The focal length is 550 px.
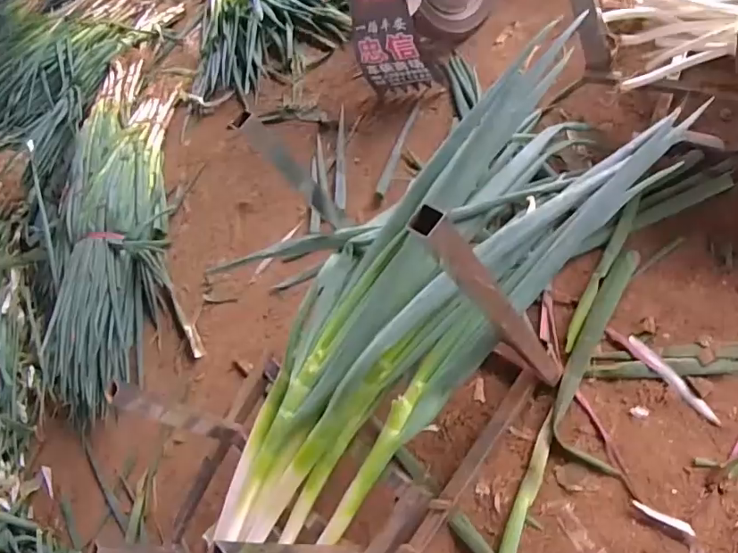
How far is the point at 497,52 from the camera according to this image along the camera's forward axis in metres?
1.202

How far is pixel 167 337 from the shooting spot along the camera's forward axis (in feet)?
4.234

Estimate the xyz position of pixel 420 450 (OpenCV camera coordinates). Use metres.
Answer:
(0.072, 0.273, 0.842)

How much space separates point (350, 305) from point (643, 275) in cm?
45.2

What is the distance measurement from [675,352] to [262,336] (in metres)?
0.798

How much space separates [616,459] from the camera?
687 mm

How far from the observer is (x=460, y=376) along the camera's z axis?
25.59 inches

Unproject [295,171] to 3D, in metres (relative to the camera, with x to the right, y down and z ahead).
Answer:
(-0.182, -0.242, 1.279)

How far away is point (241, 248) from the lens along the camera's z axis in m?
1.273

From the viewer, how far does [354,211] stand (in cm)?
111.0

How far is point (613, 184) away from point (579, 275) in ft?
0.674

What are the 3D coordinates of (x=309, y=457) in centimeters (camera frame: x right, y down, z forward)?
(-8.5, 22.0, 66.2)

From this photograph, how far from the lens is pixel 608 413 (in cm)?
71.8

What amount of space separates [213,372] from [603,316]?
2.653ft

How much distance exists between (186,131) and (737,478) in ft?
5.680

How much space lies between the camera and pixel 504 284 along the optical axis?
63.5 centimetres

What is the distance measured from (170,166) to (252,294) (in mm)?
681

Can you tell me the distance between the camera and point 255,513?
699mm
